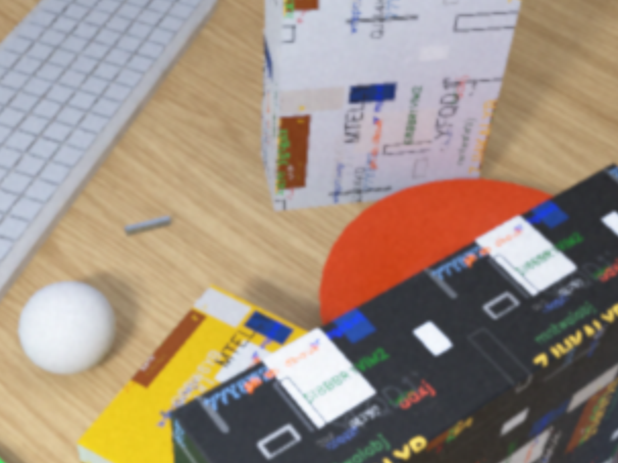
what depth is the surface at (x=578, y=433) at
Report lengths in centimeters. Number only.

43.0

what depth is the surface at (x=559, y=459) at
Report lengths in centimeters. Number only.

43.8

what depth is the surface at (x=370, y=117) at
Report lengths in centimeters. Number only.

72.9

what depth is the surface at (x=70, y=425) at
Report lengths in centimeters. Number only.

65.6

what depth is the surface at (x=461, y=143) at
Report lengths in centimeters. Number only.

76.6

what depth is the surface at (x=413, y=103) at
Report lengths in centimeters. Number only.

72.6

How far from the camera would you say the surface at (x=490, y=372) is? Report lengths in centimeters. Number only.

34.3

